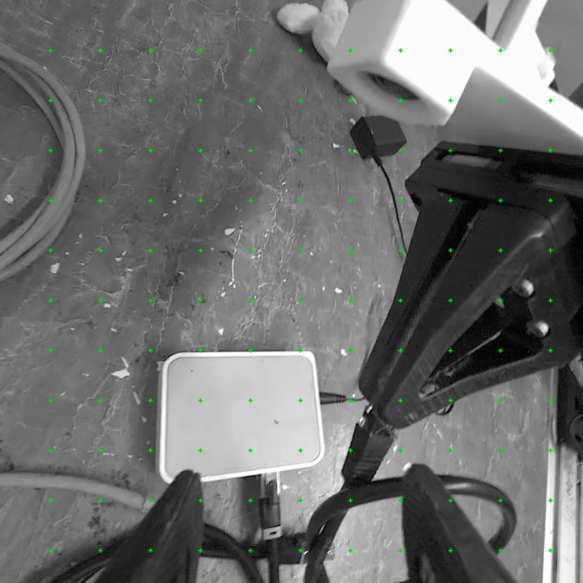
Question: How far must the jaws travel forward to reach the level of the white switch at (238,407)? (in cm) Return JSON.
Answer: {"result_cm": 12.9}

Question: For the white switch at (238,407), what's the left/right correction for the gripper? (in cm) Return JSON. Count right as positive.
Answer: {"right_cm": -3.8}

